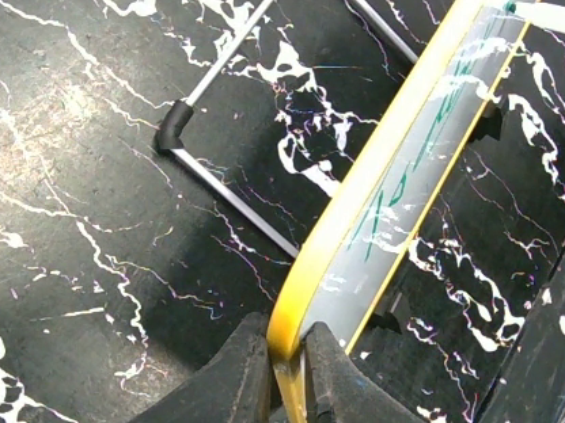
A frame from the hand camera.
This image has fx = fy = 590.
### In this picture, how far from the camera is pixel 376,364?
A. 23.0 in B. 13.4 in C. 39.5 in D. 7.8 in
B.

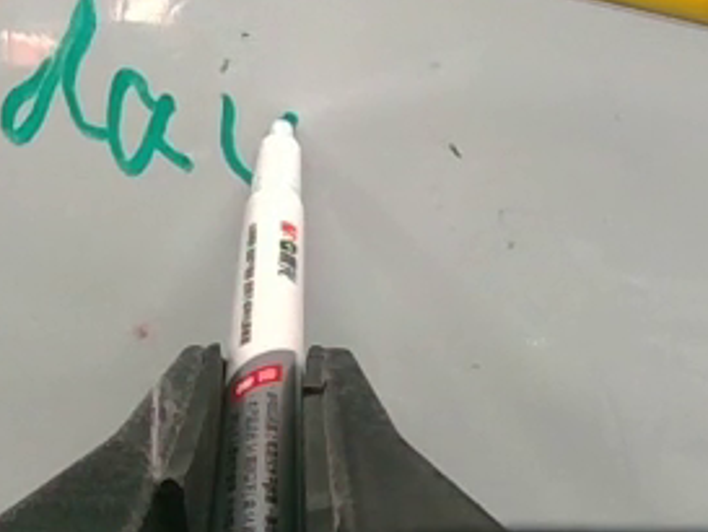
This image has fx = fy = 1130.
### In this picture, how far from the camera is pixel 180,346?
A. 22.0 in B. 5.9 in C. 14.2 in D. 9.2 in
D.

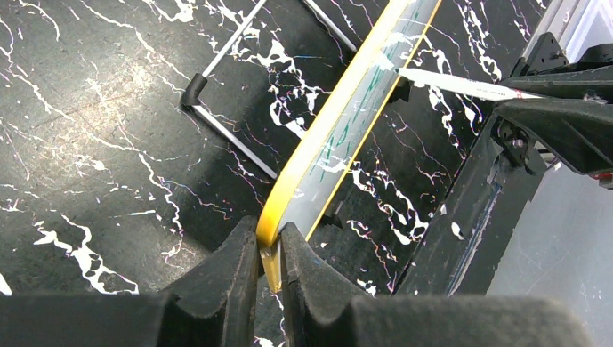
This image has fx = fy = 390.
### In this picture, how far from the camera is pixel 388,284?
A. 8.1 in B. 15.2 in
B.

